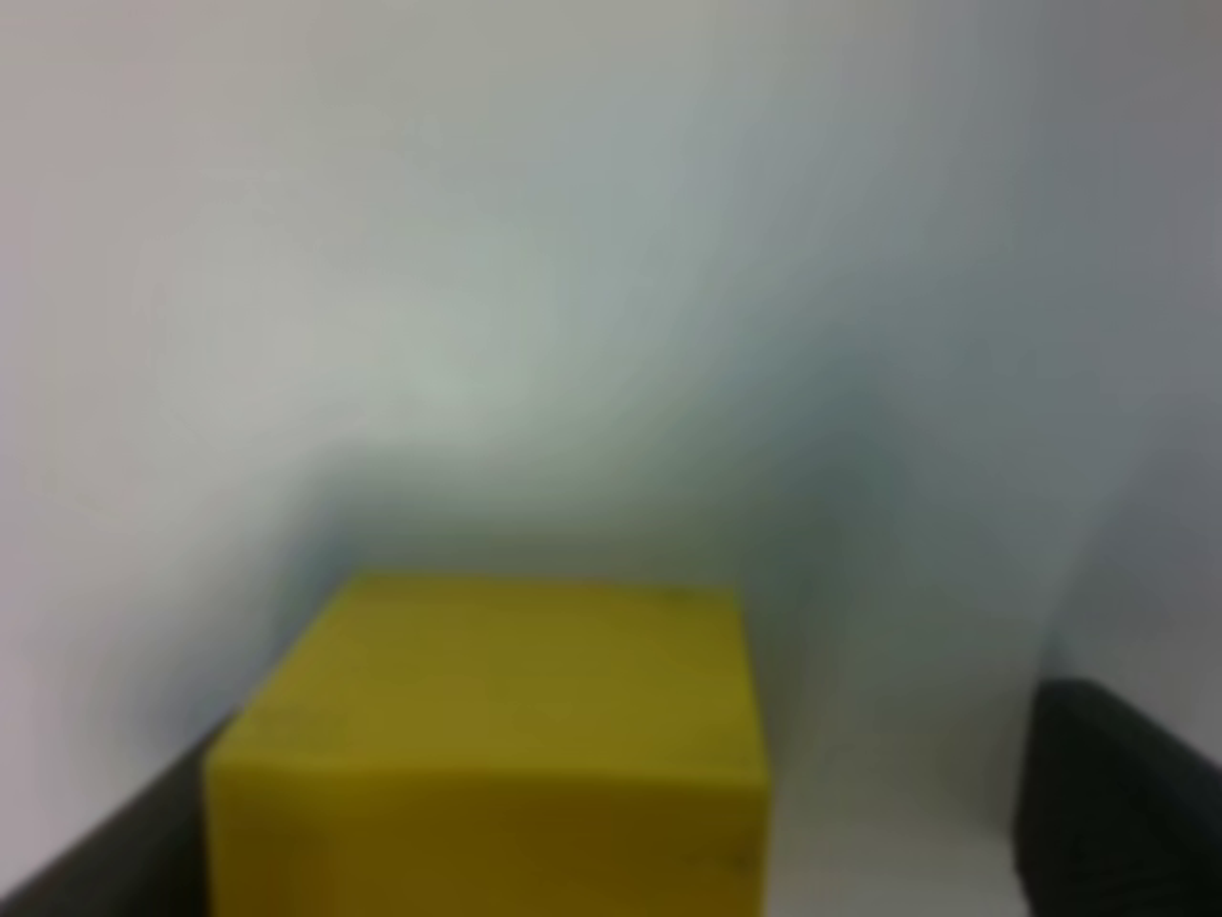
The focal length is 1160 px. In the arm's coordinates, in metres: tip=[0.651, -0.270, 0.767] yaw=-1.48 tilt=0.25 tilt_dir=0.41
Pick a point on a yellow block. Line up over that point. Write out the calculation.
Yellow block: at (468, 746)
Going straight down, the gripper lands at: (639, 749)
Offset right in the image ~ -0.012 m
Offset up in the image ~ 0.013 m
Image right, in the arm's axes = (cos(yaw), sin(yaw)) = (cos(-1.48), sin(-1.48)) = (0.091, -0.996)
Image up, in the arm's axes = (-sin(yaw), cos(yaw)) = (0.996, 0.091)
Move = offset right * image right + offset up * image up = -0.012 * (0.091, -0.996) + 0.013 * (0.996, 0.091) = (0.012, 0.013) m
Goal = tip + move = (0.651, -0.270) + (0.012, 0.013) = (0.663, -0.257) m
Distance to move = sqrt(0.012**2 + 0.013**2) = 0.018 m
Already lined up (within 0.02 m)? 0.018 < 0.02, so yes
